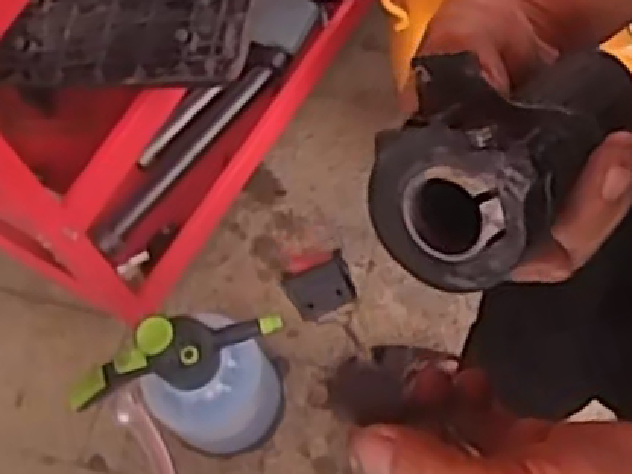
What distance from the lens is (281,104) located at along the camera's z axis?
1.34 meters

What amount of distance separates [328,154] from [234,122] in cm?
16.0

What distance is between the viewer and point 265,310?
1339mm

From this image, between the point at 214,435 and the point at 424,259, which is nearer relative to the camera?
the point at 424,259

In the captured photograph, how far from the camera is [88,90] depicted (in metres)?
1.00

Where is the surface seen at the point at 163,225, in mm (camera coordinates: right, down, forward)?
(-194, -15, 1291)

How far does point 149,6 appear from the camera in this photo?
1018 millimetres

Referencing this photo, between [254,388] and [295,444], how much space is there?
144 millimetres

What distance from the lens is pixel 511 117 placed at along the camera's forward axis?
0.856 feet

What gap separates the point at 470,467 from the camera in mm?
308

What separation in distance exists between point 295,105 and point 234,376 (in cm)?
40.7

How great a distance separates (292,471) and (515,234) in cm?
105.7

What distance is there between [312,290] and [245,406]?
89.2cm

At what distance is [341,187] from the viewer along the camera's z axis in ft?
4.66

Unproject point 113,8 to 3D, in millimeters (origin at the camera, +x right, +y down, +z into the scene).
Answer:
(-206, -234, 1029)

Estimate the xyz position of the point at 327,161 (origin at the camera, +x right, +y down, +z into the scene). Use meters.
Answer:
(0.018, -0.108, 1.421)

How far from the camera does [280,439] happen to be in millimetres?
1279

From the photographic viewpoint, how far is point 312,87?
1375mm

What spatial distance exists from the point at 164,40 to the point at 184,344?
1.001 ft
